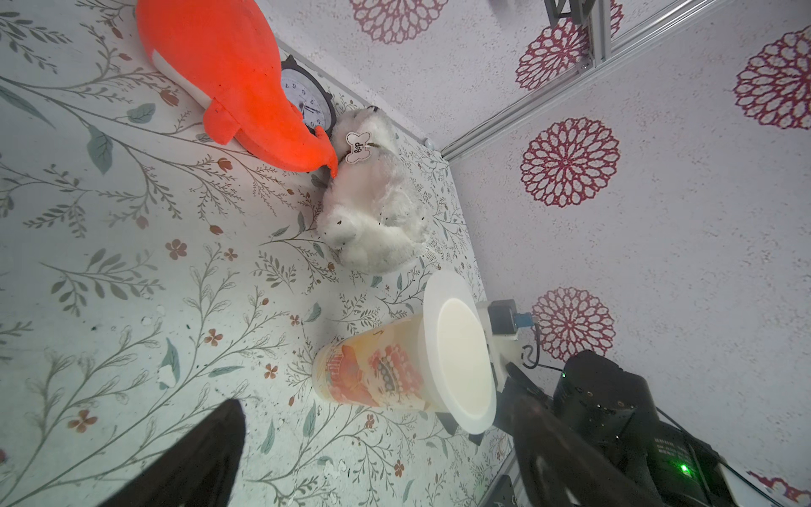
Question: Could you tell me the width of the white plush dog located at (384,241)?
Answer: 10.5 cm.

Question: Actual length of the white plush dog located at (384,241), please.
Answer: 20.2 cm.

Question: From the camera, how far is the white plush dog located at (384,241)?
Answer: 35.6 cm.

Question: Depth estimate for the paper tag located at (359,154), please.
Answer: 36.4 cm.

